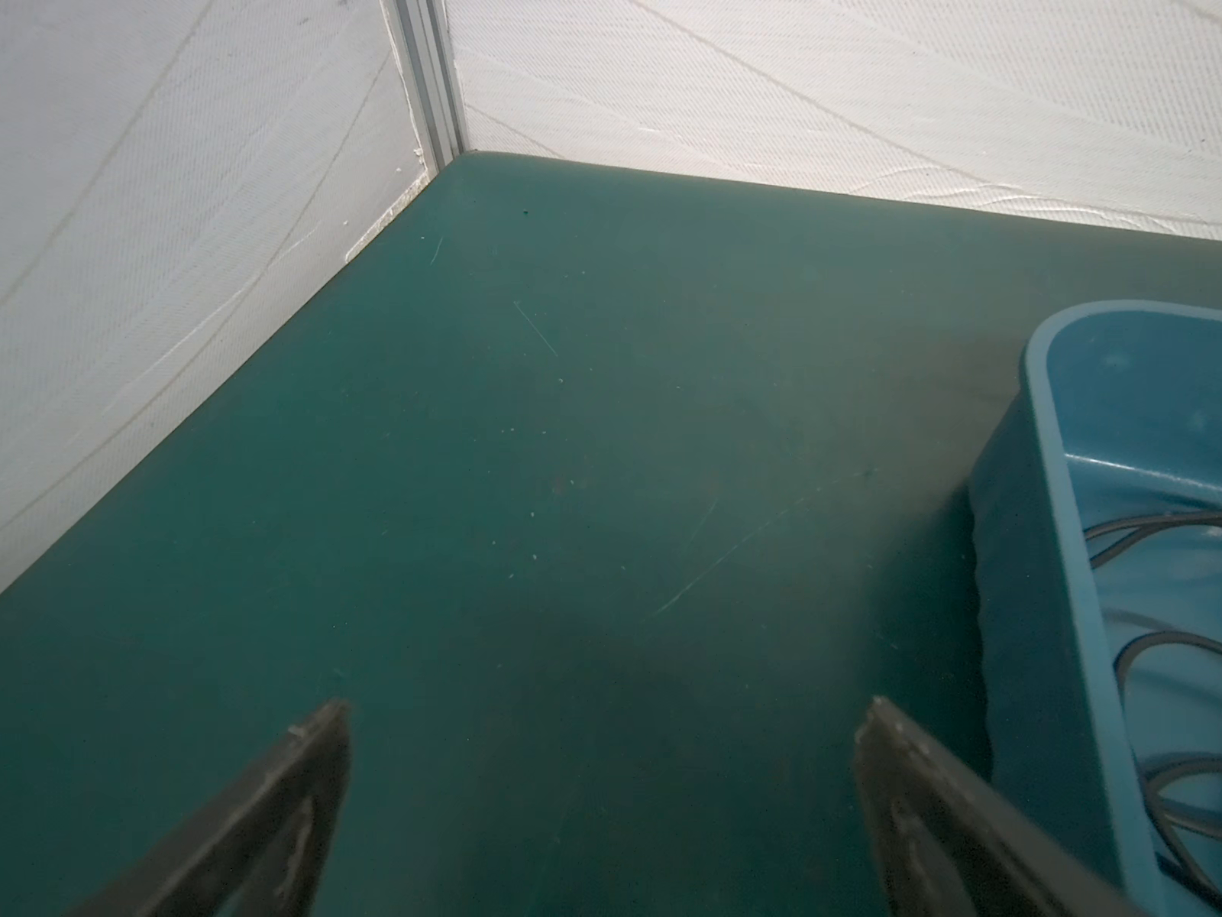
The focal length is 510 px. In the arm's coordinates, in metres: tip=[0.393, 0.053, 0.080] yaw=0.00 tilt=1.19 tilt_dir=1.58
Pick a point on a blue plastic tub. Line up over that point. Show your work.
Blue plastic tub: pixel (1176, 409)
Going straight down, the gripper lands at: (605, 807)
Error right in the picture ≈ 0.213 m
Error up in the picture ≈ 0.105 m
Picture right, in the arm's axes = (cos(yaw), sin(yaw)) = (cos(0.00), sin(0.00)) = (1.000, 0.000)
Picture up, in the arm's axes = (-sin(yaw), cos(yaw)) = (0.000, 1.000)
Move = error right × picture right + error up × picture up = 0.213 × (1.000, 0.000) + 0.105 × (0.000, 1.000) = (0.213, 0.105) m
New position = tip + move = (0.393, 0.053) + (0.213, 0.105) = (0.606, 0.158) m
Length of the move = √(0.213² + 0.105²) = 0.237 m
Lined up before the move (within 0.02 m)? 0.237 ≥ 0.02, so no
